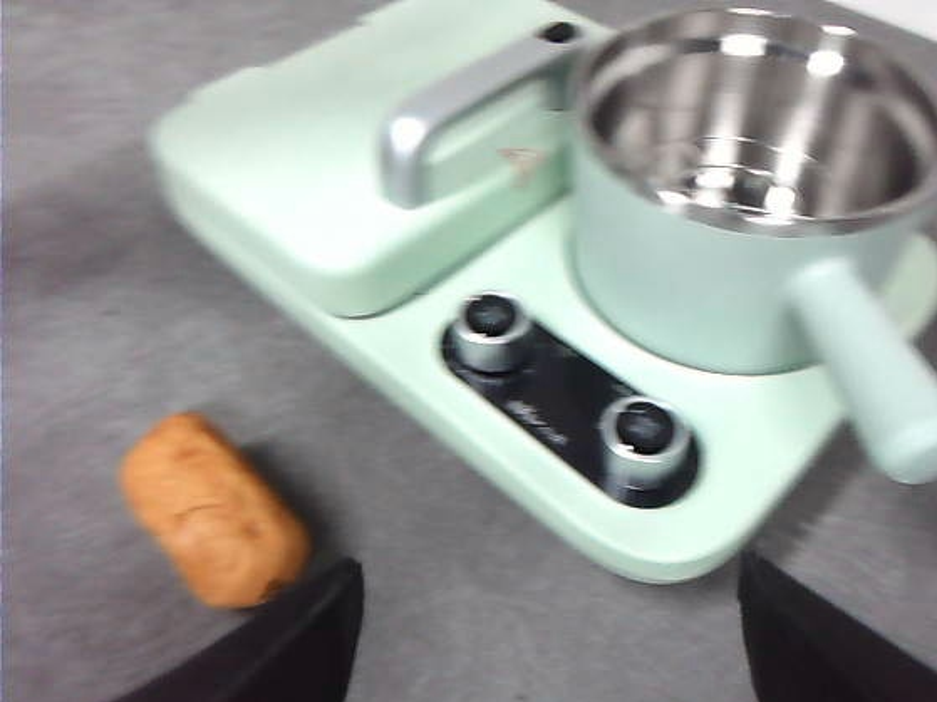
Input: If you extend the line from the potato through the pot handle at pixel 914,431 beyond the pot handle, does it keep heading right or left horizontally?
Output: right
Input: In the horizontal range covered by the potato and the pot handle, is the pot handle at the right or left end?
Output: right
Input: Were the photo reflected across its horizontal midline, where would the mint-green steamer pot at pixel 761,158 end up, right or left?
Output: right
